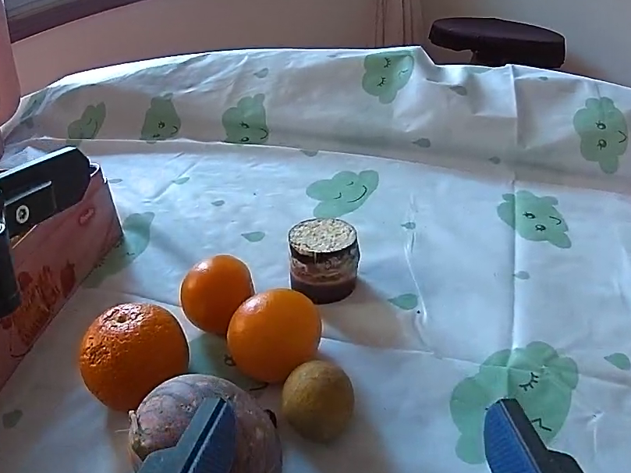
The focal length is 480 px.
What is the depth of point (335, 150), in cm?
36.4
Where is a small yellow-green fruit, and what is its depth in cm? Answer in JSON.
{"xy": [317, 398], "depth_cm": 16.1}
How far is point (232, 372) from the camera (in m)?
0.193
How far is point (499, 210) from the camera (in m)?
0.289
